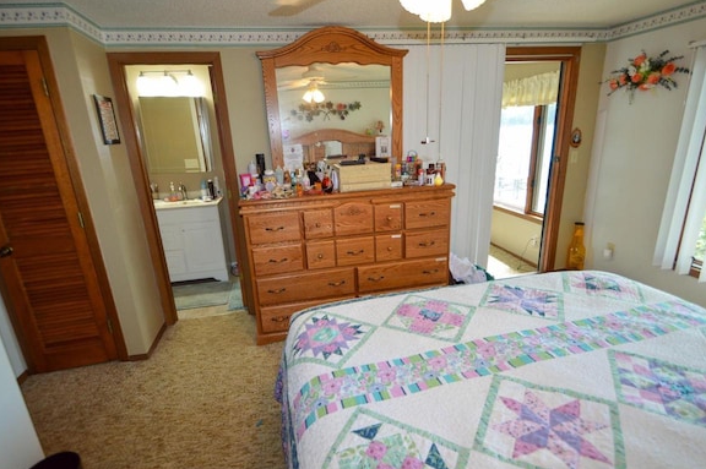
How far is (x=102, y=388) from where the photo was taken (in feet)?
7.01

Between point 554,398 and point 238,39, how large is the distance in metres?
2.83

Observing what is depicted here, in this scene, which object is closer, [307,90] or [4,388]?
[4,388]

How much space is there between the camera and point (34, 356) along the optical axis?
2259 mm

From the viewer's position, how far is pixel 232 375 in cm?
225

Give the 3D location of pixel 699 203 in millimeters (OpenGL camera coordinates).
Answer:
(2490, 222, -2502)

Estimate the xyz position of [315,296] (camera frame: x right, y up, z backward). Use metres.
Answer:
(-0.30, -0.48, -2.57)

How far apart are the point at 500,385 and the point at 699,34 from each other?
3033 millimetres

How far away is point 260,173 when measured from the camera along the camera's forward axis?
261cm

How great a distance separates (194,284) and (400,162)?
266cm

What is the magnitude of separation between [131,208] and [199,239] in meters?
1.14

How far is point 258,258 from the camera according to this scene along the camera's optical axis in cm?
238

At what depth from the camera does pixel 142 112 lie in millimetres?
3502

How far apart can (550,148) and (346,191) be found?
2.43 meters

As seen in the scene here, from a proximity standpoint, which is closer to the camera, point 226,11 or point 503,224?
point 226,11

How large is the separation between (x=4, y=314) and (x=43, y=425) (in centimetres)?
83

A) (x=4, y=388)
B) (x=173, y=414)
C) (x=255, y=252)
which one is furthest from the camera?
(x=255, y=252)

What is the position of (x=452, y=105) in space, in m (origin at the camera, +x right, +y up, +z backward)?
(0.87, 1.13, -2.95)

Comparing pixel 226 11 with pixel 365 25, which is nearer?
pixel 226 11

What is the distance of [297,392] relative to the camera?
1.17 meters

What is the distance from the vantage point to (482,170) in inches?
124

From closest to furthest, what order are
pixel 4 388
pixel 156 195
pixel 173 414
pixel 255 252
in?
pixel 4 388, pixel 173 414, pixel 255 252, pixel 156 195

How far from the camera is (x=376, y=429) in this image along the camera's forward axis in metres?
0.95
